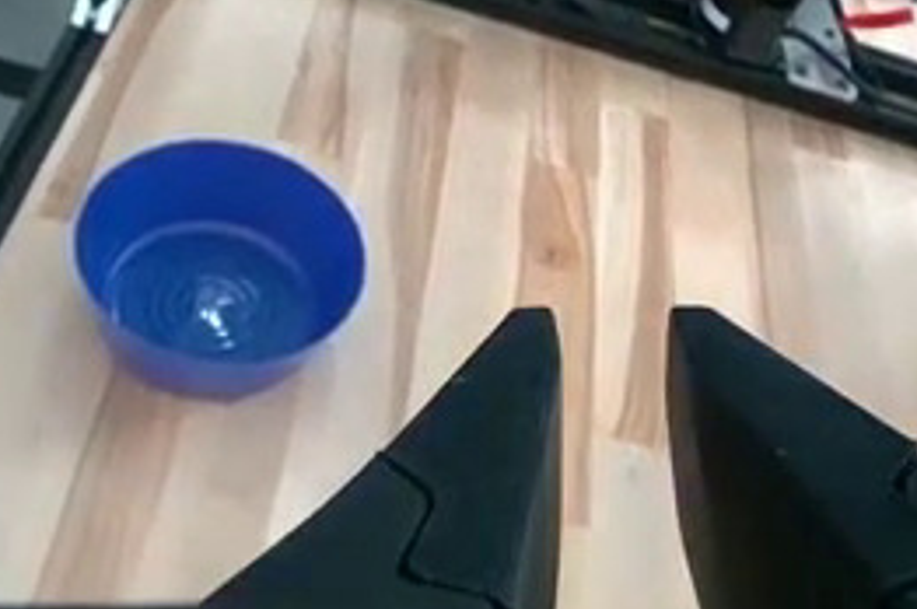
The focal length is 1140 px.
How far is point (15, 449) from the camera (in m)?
0.436
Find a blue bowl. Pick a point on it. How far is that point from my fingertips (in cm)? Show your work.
Where the fingertips would meet: pixel (637, 374), depth ≈ 10.9 cm
Blue bowl: pixel (222, 250), depth ≈ 52.5 cm
Ahead = object depth - fingertip depth = 52.5 - 10.9 = 41.6 cm
Right of the fingertips ≈ -15.1 cm
Down from the fingertips ≈ 1.4 cm
Distance = √(ahead² + right² + down²) = √(41.6² + (-15.1)² + 1.4²) = 44.3 cm
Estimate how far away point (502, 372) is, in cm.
8.9
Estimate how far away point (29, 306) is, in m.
0.478
